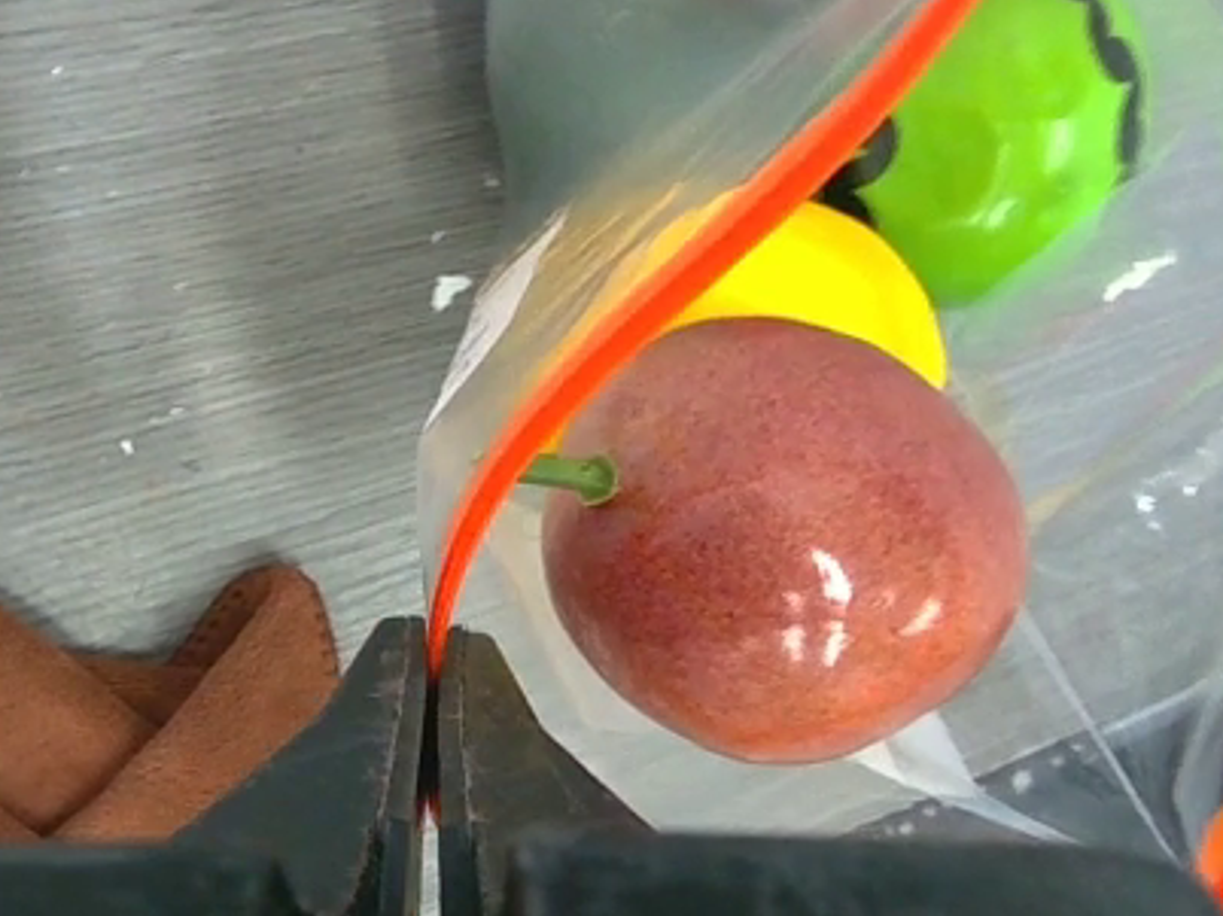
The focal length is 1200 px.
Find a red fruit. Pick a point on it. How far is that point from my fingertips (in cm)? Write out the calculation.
Where the fingertips would meet: pixel (424, 649), depth: about 14.9 cm
Red fruit: pixel (801, 567), depth: about 13.0 cm
Ahead = object depth - fingertip depth = 13.0 - 14.9 = -1.9 cm
Right of the fingertips: about 4.1 cm
Down from the fingertips: about -1.1 cm
Total distance = sqrt(ahead^2 + right^2 + down^2) = sqrt((-1.9)^2 + 4.1^2 + (-1.1)^2) = 4.7 cm
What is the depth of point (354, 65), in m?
0.26
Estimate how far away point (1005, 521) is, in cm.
14.1
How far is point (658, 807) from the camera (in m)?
0.34
